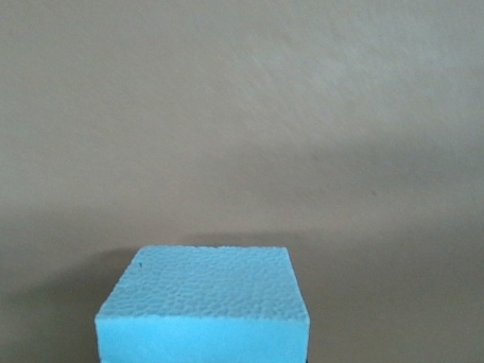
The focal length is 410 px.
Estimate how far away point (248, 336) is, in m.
0.11
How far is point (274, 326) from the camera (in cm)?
11.3
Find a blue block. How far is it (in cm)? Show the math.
Location: (204, 325)
Edges: (101, 359), (305, 359)
Size in the image = 305 - 101 = 204 px
Real size: about 5.7 cm
Distance from the camera = focal length * real size / size in the image = 410 * 5.7 / 204 = 11.5 cm
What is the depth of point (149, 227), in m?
0.19
